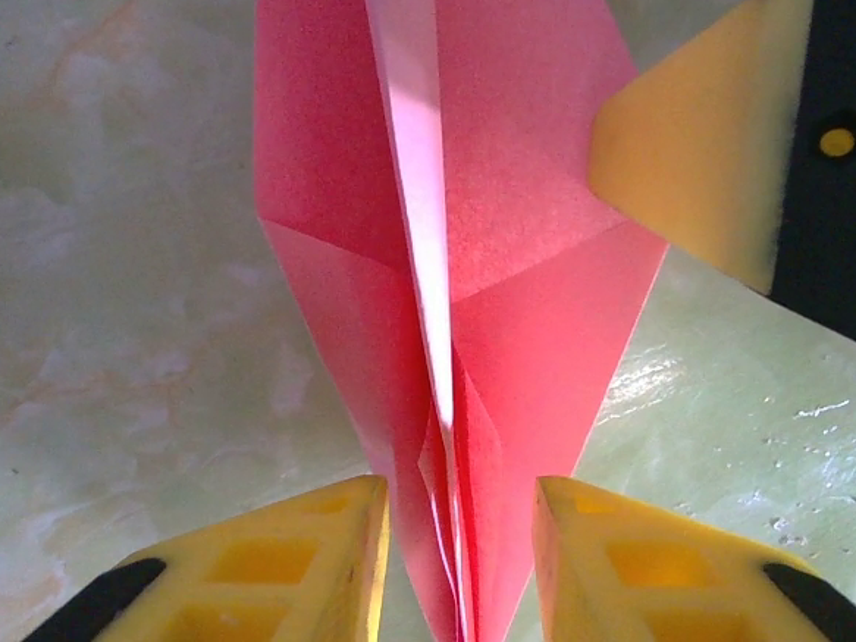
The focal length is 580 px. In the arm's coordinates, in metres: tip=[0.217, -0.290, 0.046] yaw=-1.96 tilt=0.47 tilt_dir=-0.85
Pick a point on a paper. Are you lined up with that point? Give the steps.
Paper: at (435, 75)
Going straight down, the gripper lands at: (436, 425)
Offset right in the picture ≈ 0.001 m
Offset up in the picture ≈ 0.071 m
Picture right, in the arm's axes = (cos(yaw), sin(yaw)) = (cos(-1.96), sin(-1.96)) = (-0.379, -0.925)
Picture up, in the arm's axes = (-sin(yaw), cos(yaw)) = (0.925, -0.379)
Move = offset right × picture right + offset up × picture up = 0.001 × (-0.379, -0.925) + 0.071 × (0.925, -0.379) = (0.065, -0.028) m
New position = tip + move = (0.217, -0.290) + (0.065, -0.028) = (0.282, -0.318) m
Length of the move = √(0.065² + (-0.028)²) = 0.071 m
Lined up (within 0.02 m)? 0.071 ≥ 0.02, so no
